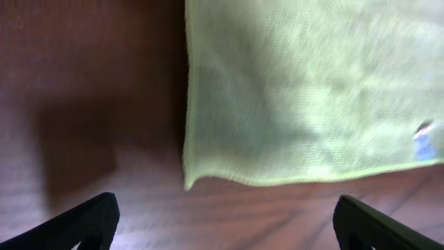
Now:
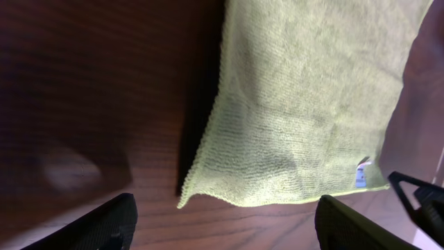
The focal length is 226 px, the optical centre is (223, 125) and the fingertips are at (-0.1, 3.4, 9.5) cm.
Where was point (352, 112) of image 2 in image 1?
[384, 72]
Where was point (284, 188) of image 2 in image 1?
[307, 164]
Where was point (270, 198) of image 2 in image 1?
[291, 175]
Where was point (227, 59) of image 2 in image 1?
[191, 31]
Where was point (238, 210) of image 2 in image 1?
[260, 193]
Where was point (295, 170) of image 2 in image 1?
[320, 144]
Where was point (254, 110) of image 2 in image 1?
[246, 84]
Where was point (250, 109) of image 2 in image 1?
[240, 84]
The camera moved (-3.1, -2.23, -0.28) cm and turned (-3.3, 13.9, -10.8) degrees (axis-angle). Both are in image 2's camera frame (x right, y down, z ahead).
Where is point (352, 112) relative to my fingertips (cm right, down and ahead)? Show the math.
In image 1: (384, 72)
Lens distortion: small
With the camera's turn undone = (384, 72) rotated by (3.3, -13.9, 10.8) degrees = (321, 89)
Disparity in x = 321 - 352 = -31 px
Pixels from centre = 321 - 223 = 98 px
Depth = (focal length * move right - pixels from centre * move ahead) / disparity = (226 * (-3.1) - 98 * (-0.28)) / (-31) = (-700.6 - (-27.44)) / (-31) = -673.16 / (-31) = 21.7 cm
Right of the camera = (x - centre x) * depth / focal length = (352 - 223) * 21.7 / 226 = 12.4 cm
Down from the camera = (y - centre y) * depth / focal length = (112 - 125) * 21.7 / 226 = -1.2 cm
From the fingertips = (right, down, depth) - fingertips = (12.4, -1.2, 21.7) - (-0.1, 3.4, 9.5) = (12.5, -4.6, 12.2) cm
Would the fingertips close on that exact spot? no
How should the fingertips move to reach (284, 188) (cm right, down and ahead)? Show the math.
In image 1: (307, 164)
Lens distortion: small
With the camera's turn undone = (307, 164) rotated by (3.3, -13.9, 10.8) degrees = (242, 158)
Disparity in x = 242 - 284 = -42 px
Pixels from centre = 242 - 223 = 19 px
Depth = (focal length * move right - pixels from centre * move ahead) / disparity = (226 * (-3.1) - 19 * (-0.28)) / (-42) = (-700.6 - (-5.32)) / (-42) = -695.28 / (-42) = 16.6 cm
Right of the camera = (x - centre x) * depth / focal length = (284 - 223) * 16.6 / 226 = 4.5 cm
Down from the camera = (y - centre y) * depth / focal length = (188 - 125) * 16.6 / 226 = 4.6 cm
From the fingertips = (right, down, depth) - fingertips = (4.5, 4.6, 16.6) - (-0.1, 3.4, 9.5) = (4.6, 1.2, 7.1) cm
Would the fingertips close on that exact spot? no
